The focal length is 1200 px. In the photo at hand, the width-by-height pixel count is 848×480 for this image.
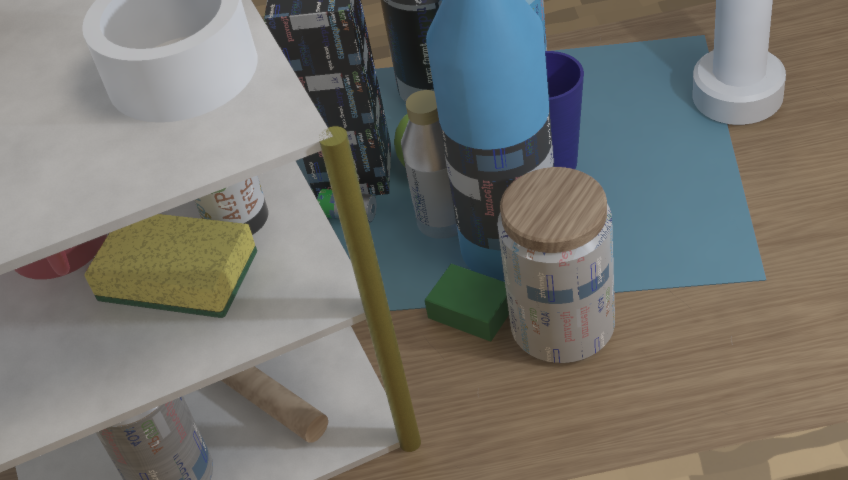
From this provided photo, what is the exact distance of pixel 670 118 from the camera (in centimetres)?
114.9

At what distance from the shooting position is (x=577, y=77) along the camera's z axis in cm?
106.5

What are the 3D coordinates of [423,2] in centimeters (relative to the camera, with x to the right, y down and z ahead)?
(0.0, -21.9, 110.3)

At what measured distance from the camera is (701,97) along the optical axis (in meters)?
1.131

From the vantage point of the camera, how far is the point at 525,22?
34.32 inches

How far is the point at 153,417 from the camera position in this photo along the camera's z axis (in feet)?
2.734

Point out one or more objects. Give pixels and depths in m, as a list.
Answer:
- bottle (427,167): 1.017 m

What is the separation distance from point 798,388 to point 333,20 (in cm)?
47.2

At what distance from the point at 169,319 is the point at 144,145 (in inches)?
6.29

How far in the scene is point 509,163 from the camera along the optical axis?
93.5cm

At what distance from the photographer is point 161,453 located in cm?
85.9

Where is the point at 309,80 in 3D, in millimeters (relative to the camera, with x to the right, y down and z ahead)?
(-99, -137, 1030)

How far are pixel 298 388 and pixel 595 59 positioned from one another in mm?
483

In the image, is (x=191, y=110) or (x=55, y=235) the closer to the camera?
(x=55, y=235)

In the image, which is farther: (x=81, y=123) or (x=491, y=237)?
(x=491, y=237)

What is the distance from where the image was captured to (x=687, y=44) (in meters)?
1.222

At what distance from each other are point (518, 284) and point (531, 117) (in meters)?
0.128

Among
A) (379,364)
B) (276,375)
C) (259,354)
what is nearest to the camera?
(259,354)
